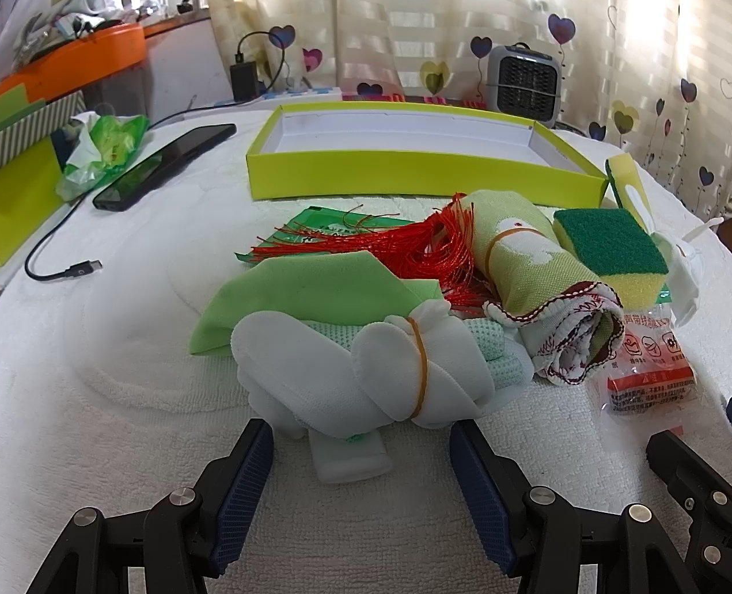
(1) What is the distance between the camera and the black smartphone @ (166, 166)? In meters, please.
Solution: 0.281 meters
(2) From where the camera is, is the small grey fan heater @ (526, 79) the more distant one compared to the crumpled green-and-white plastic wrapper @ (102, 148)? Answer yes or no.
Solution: yes
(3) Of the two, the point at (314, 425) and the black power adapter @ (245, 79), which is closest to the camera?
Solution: the point at (314, 425)
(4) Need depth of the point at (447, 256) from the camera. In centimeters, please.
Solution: 16.2 centimeters
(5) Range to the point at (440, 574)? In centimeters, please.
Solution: 8.0 centimeters
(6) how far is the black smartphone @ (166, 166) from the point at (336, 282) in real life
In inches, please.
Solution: 10.6 inches
